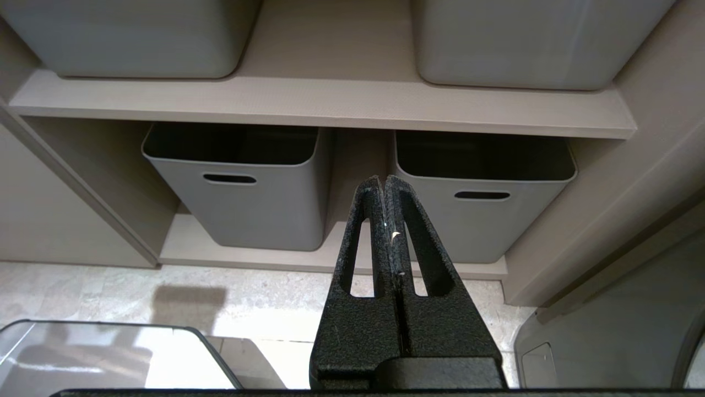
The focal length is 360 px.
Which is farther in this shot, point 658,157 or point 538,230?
point 538,230

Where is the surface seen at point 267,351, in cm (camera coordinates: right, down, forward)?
(-15.7, 28.7, 65.1)

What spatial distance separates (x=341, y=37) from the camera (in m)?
0.474

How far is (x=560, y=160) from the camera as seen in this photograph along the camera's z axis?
50.5 cm

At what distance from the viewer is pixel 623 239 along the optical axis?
0.466 meters

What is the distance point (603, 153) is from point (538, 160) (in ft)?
0.425

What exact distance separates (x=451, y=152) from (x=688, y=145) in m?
0.475

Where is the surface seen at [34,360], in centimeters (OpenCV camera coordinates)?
(-38.8, 20.1, 42.9)

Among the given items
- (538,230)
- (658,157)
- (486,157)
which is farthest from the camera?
(486,157)

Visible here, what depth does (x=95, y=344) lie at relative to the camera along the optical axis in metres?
0.434

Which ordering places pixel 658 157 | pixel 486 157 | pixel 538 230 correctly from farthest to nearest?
pixel 486 157, pixel 538 230, pixel 658 157

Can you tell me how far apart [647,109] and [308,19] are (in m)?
0.422

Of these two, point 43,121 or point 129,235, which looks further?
point 129,235

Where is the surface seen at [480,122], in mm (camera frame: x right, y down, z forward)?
(137, -79, 384)

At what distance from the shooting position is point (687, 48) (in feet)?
1.068

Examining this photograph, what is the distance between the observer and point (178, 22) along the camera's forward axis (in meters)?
0.354

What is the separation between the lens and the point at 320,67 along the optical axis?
43.6 cm

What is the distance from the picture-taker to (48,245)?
660 millimetres

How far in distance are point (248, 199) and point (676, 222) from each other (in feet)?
1.771

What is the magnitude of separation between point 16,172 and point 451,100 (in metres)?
0.569

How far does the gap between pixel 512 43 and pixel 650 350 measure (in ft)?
1.105

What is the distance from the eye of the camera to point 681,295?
321mm

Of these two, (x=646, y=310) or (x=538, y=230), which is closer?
(x=646, y=310)
